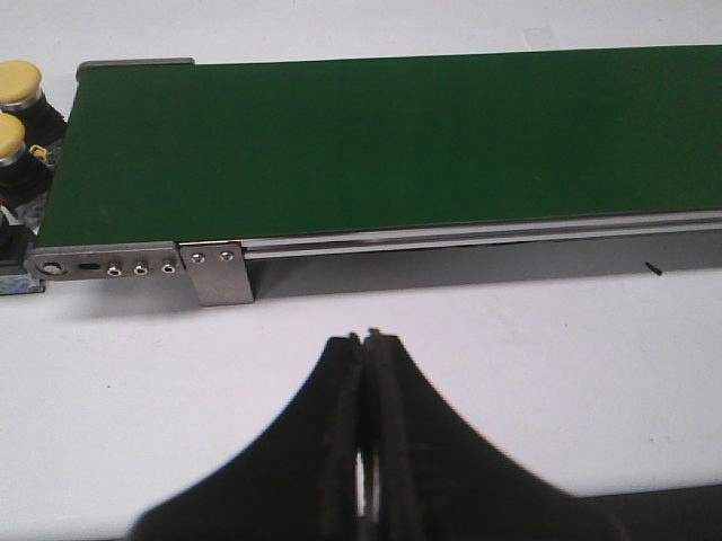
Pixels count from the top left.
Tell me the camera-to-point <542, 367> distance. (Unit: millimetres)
348 millimetres
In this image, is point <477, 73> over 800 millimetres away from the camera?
No
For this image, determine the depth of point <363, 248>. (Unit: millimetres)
328 millimetres
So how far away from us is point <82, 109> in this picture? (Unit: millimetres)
361 millimetres
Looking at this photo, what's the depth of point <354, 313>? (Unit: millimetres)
365 millimetres
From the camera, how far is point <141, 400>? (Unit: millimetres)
328 millimetres
